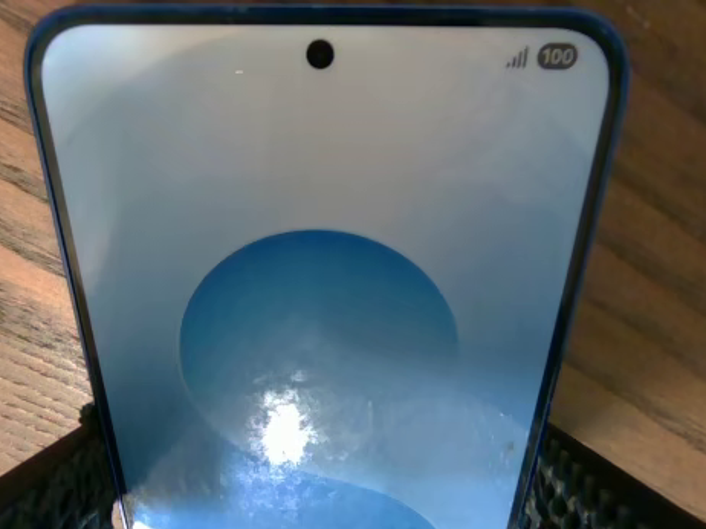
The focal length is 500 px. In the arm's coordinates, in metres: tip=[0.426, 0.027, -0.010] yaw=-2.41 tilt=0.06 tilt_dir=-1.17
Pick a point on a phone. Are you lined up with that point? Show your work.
Phone: pixel (326, 165)
Where the gripper would land: (316, 451)
Error right in the picture ≈ 0.001 m
Error up in the picture ≈ 0.057 m
Picture right, in the arm's axes = (cos(yaw), sin(yaw)) = (cos(-2.41), sin(-2.41)) = (-0.744, -0.668)
Picture up, in the arm's axes = (-sin(yaw), cos(yaw)) = (0.668, -0.744)
Move = error right × picture right + error up × picture up = 0.001 × (-0.744, -0.668) + 0.057 × (0.668, -0.744) = (0.037, -0.043) m
Goal = tip + move = (0.426, 0.027) + (0.037, -0.043) = (0.463, -0.016) m
Length of the move = √(0.037² + (-0.043)²) = 0.057 m
Lined up (within 0.02 m)? 0.057 ≥ 0.02, so no
